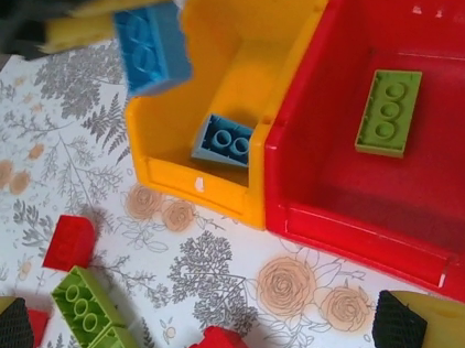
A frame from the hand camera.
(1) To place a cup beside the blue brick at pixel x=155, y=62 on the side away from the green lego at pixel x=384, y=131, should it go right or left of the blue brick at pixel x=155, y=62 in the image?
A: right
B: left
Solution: B
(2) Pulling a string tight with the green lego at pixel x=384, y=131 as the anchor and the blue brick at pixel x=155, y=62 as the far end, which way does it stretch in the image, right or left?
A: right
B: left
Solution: B
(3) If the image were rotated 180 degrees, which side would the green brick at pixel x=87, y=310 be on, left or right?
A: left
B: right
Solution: B
